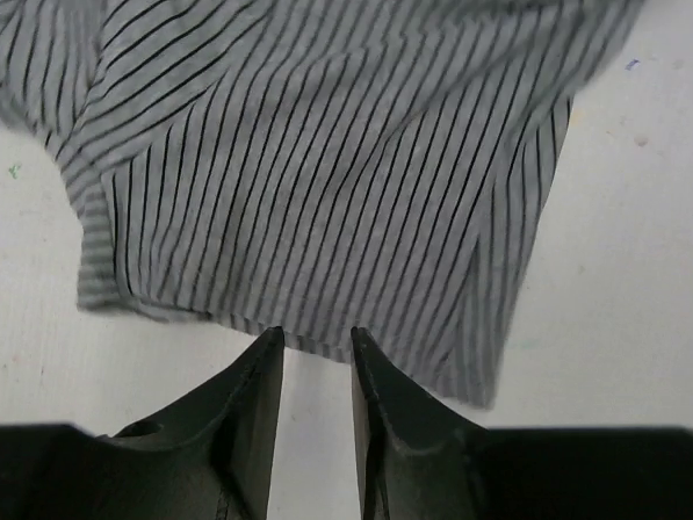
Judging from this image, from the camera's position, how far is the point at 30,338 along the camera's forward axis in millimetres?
203

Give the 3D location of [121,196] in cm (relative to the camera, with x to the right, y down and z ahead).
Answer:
(-9.6, -2.7, 19.1)

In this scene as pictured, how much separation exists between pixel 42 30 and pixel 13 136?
4.6 cm

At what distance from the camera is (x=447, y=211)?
0.191 m

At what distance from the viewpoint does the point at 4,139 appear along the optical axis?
0.631 ft

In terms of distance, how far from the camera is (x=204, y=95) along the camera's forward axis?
0.606 ft

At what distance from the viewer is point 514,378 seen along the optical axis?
0.661 ft

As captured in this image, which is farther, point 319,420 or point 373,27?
point 319,420

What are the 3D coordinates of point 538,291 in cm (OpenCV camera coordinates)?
(8.3, 1.4, 19.6)

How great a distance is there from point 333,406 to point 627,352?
0.434 ft

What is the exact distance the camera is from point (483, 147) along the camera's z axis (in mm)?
186

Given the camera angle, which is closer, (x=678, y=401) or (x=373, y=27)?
(x=373, y=27)

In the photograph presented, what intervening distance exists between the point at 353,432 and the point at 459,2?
18.7 centimetres

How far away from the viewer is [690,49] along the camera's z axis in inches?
7.16

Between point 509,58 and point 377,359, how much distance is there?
0.456ft

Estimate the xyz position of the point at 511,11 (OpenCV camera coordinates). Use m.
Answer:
(0.065, -0.099, 0.178)

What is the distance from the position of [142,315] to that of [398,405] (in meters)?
0.154

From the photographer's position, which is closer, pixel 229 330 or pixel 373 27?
pixel 373 27

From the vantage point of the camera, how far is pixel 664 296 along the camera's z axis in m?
0.195

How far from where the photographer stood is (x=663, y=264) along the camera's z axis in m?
0.193
